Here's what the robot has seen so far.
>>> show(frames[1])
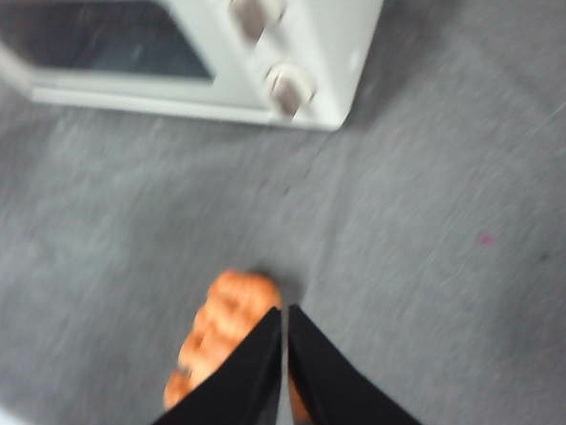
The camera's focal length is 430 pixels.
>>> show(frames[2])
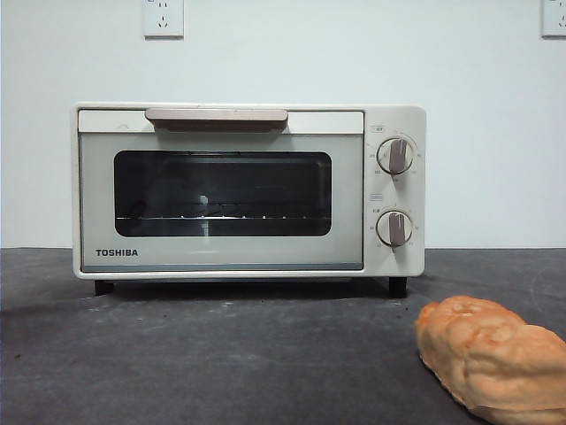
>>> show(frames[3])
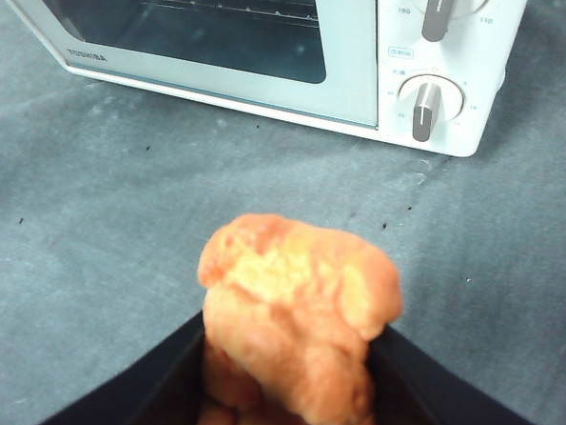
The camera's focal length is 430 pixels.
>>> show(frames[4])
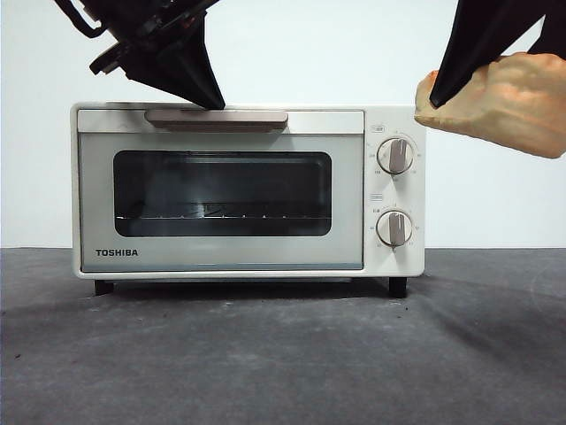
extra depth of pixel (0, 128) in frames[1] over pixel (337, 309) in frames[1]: 203 millimeters
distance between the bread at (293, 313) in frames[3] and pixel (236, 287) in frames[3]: 16 millimeters
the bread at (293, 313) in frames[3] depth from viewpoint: 96 millimeters
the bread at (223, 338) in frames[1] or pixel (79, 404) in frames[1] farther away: Pixel (79, 404) in frames[1]
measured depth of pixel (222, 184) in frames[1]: 393 millimeters
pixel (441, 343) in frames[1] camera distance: 286 millimeters
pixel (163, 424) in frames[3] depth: 84 millimeters
